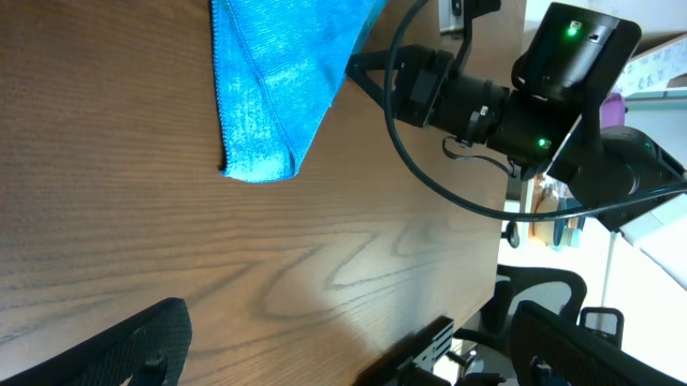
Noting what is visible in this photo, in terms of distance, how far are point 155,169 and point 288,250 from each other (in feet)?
0.476

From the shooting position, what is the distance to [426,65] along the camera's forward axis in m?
0.297

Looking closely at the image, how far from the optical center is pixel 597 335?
1617 mm

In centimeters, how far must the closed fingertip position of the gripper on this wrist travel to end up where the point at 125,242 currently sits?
18.9

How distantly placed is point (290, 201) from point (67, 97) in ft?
0.598

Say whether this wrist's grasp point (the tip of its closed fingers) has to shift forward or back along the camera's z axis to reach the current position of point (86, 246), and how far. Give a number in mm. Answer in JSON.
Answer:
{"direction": "forward", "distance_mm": 110}

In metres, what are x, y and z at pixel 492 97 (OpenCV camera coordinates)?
(0.126, -0.084, 0.298)

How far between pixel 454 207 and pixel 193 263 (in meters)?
0.510

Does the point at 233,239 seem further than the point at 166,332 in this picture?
Yes

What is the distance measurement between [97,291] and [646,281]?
4.053 meters

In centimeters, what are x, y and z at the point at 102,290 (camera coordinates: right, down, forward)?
(-15.1, 6.0, 21.5)

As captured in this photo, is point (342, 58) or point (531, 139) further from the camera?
point (342, 58)

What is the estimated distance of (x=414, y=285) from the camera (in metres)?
0.565

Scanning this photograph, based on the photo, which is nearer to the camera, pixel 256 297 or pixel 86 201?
pixel 86 201

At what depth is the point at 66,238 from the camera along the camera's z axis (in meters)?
0.197

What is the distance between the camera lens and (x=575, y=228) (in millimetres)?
1358

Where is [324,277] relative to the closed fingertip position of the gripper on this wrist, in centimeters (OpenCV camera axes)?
(-2.2, 5.7, 28.8)

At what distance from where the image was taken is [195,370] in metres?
0.272

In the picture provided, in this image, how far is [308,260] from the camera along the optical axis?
0.359 m

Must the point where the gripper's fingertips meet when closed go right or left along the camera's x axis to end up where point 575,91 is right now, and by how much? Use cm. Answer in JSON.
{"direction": "right", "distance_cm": 17.4}

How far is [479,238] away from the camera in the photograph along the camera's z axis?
0.805 m

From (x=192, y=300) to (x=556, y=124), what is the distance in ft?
1.052

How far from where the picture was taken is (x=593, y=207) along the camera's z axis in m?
0.264

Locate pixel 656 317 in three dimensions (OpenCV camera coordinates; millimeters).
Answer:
(2664, 1061, 2958)

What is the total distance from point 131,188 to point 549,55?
308 millimetres

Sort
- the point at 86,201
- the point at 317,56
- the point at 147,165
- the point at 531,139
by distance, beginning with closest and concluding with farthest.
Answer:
1. the point at 86,201
2. the point at 147,165
3. the point at 531,139
4. the point at 317,56

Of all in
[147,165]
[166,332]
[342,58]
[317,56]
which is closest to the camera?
[166,332]
